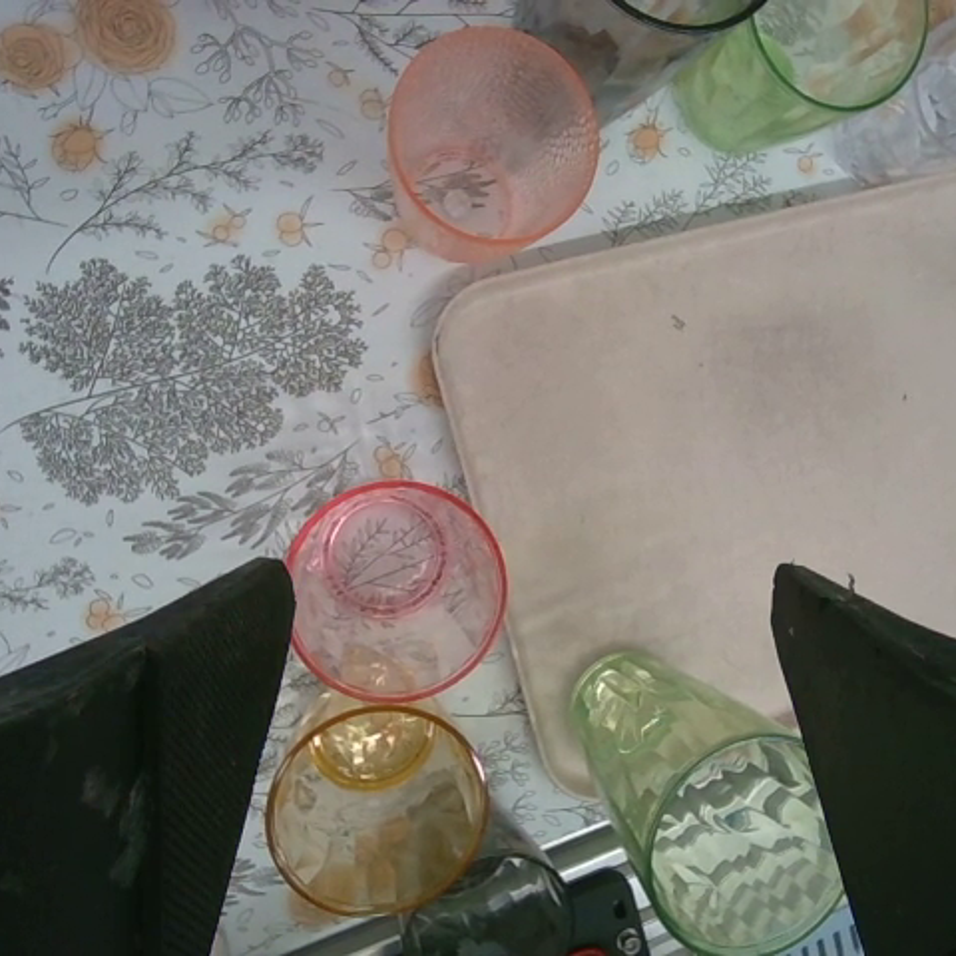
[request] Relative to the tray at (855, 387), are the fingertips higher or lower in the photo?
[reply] lower
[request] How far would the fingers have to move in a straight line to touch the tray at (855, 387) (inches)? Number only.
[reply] 13.2
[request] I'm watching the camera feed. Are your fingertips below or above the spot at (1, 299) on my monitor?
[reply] below
